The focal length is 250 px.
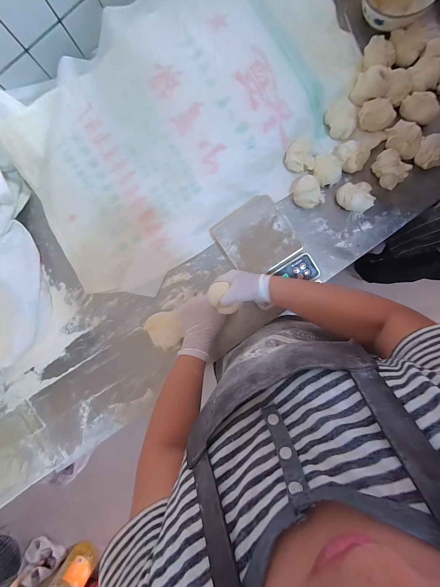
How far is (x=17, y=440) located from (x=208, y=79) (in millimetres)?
1008

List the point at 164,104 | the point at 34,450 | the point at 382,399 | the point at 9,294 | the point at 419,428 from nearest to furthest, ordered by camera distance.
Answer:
the point at 419,428, the point at 382,399, the point at 164,104, the point at 9,294, the point at 34,450

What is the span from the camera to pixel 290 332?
425 millimetres

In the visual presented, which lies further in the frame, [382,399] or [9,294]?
[9,294]

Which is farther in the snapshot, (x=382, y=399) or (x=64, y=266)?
(x=64, y=266)

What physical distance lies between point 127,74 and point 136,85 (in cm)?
3.3

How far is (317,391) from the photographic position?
0.231 m

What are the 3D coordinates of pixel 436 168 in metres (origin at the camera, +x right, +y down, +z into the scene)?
(0.461, -0.267, 0.535)

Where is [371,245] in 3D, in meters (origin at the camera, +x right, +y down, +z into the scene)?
(0.337, -0.107, 0.560)

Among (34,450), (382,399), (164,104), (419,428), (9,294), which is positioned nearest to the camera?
(419,428)

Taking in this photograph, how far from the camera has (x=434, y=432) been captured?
0.167 metres

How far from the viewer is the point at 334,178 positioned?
550mm

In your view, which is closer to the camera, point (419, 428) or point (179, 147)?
point (419, 428)

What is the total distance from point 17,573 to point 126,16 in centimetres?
287.2

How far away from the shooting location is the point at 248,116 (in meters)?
0.518

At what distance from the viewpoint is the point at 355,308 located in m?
0.376

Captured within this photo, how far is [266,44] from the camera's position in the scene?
50.1 cm

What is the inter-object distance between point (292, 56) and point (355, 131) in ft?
0.657

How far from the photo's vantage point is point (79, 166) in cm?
61.4

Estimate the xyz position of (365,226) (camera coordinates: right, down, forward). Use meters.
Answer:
(0.324, -0.149, 0.560)

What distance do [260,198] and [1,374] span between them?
32.57 inches

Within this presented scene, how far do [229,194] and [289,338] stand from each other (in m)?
0.346

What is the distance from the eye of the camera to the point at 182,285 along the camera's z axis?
2.019 ft
